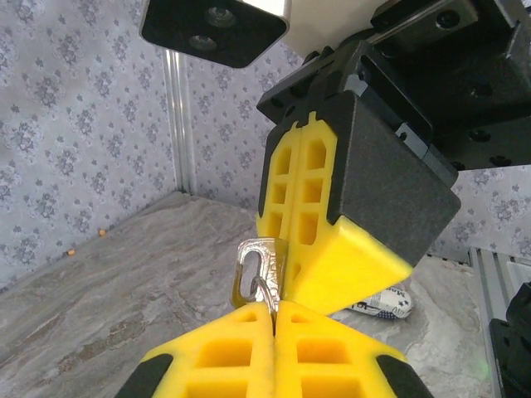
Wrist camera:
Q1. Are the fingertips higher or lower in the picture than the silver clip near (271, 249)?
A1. lower

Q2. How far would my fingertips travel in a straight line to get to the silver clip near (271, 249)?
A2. 23 millimetres

